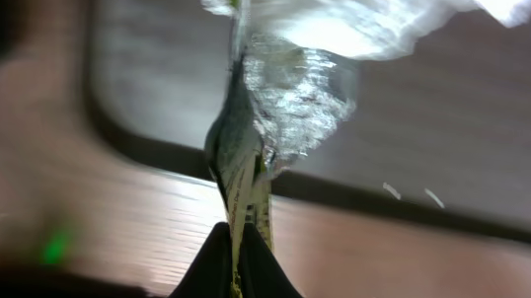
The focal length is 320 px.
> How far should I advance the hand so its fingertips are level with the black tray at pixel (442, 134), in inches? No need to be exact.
4in.
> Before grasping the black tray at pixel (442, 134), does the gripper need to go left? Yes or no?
No.
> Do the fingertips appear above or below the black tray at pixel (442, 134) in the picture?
Below.
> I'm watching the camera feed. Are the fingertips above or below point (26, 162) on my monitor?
Below.
